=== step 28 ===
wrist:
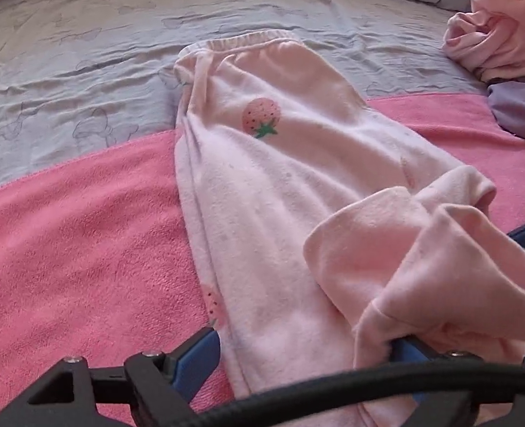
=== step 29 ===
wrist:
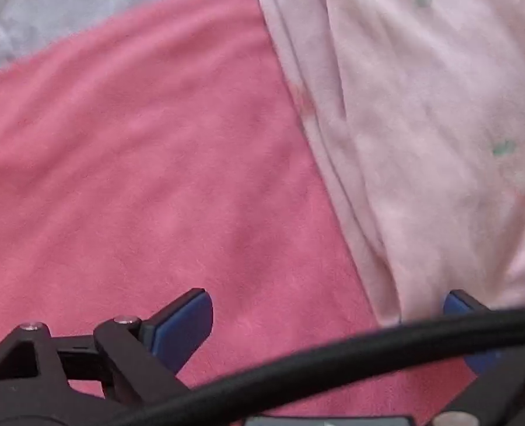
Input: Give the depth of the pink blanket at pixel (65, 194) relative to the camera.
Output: 0.221 m.
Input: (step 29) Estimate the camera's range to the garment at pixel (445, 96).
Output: 0.202 m.
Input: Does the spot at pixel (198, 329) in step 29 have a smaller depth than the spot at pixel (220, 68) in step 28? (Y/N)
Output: Y.
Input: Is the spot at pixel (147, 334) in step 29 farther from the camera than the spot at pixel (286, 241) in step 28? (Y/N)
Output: N.
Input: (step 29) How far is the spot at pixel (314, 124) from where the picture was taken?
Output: 0.225 m.
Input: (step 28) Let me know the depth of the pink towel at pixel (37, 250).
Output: 0.181 m.
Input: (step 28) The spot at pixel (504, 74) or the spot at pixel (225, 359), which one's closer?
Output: The spot at pixel (225, 359).
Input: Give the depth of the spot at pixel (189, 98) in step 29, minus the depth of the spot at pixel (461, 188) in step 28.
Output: 0.036 m.
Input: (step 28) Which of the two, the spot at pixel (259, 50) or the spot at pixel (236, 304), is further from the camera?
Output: The spot at pixel (259, 50).
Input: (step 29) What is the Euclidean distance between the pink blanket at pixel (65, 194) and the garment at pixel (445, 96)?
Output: 0.206 m.
